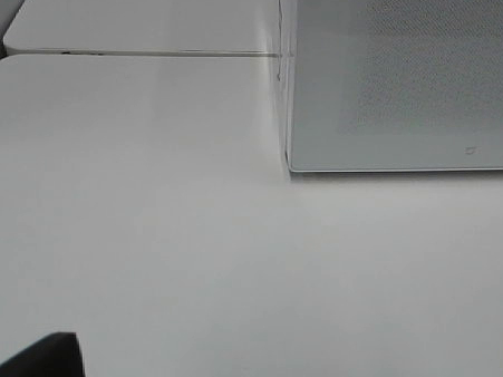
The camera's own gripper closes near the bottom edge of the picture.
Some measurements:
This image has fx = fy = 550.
how far to the microwave located at column 400, row 76 from the fingertips
No need to be exact.
=> 357 millimetres
